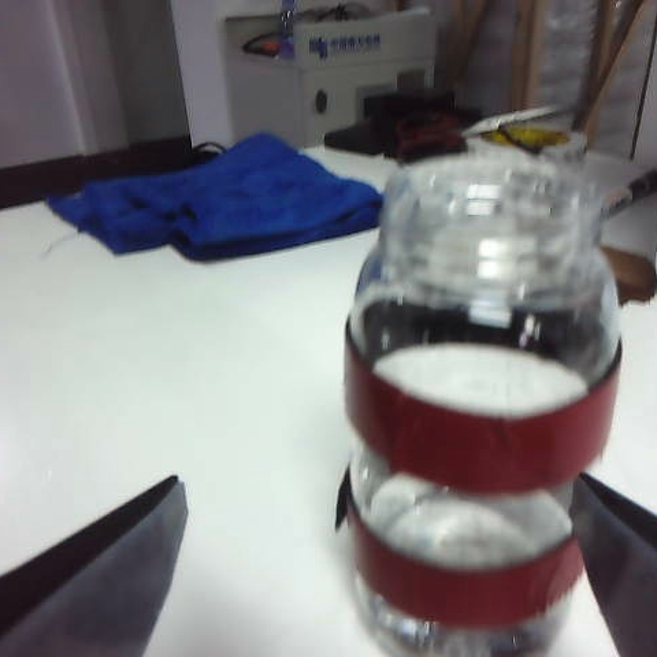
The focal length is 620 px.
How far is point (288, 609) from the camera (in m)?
0.19
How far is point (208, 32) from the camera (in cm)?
199.5
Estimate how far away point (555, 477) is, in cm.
13.5
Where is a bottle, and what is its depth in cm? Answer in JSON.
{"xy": [485, 338], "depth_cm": 12.3}
